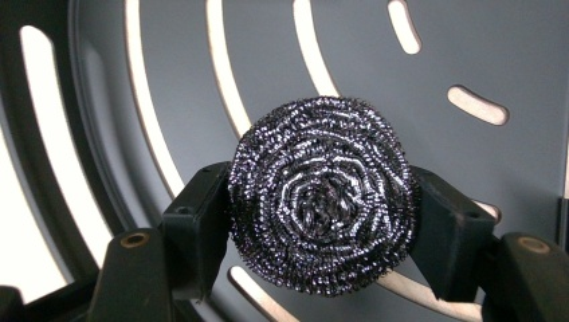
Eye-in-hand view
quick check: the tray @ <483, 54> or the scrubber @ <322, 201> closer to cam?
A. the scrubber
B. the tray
A
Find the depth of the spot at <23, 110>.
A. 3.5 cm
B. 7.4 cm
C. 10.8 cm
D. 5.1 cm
C
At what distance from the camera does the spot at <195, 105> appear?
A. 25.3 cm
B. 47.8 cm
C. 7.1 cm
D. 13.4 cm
D
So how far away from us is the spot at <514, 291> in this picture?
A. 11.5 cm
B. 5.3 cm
B
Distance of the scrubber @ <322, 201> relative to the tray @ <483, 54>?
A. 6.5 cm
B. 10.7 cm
B
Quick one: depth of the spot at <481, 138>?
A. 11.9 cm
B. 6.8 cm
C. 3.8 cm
A
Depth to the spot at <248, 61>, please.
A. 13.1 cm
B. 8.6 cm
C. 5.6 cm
A
